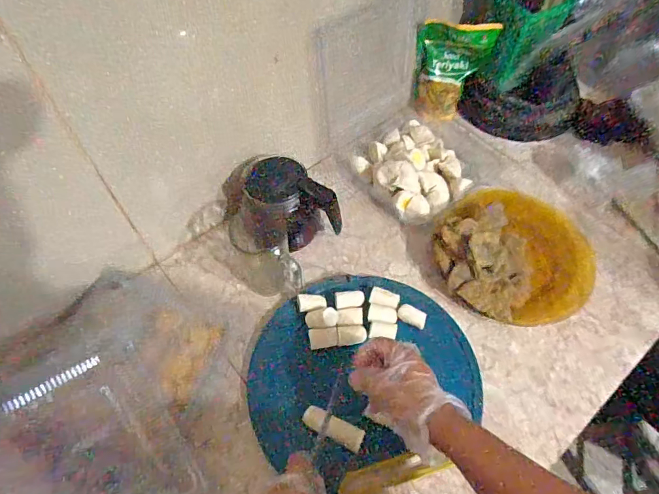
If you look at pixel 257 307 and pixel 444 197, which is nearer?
pixel 257 307

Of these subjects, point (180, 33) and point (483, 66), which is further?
point (483, 66)

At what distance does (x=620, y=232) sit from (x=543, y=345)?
26.6 centimetres

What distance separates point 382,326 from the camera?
2.048ft

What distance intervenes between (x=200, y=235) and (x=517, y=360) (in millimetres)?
520

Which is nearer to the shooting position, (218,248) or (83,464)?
(83,464)

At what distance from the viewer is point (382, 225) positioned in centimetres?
73.9

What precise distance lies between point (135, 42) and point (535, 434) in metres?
0.753

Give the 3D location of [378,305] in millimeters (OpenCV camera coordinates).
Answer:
(71, 84, 635)

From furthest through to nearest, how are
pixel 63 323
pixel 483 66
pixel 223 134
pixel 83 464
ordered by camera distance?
pixel 483 66 > pixel 223 134 > pixel 63 323 > pixel 83 464

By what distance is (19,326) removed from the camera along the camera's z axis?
0.564 m

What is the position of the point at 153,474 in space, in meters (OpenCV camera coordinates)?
(-0.205, 0.265, 0.515)

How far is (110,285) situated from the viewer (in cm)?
64.7

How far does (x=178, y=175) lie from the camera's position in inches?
27.31

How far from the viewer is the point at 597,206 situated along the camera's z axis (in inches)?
30.24

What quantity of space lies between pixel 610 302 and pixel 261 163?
56.9cm

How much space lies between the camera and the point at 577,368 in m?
0.622

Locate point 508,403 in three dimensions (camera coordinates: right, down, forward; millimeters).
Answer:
(243, 212, 595)

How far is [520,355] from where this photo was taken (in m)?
0.627

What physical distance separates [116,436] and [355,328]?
326 mm

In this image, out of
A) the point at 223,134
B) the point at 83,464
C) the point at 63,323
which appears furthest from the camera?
the point at 223,134

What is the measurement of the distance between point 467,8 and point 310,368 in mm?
681

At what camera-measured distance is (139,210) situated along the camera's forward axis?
667mm
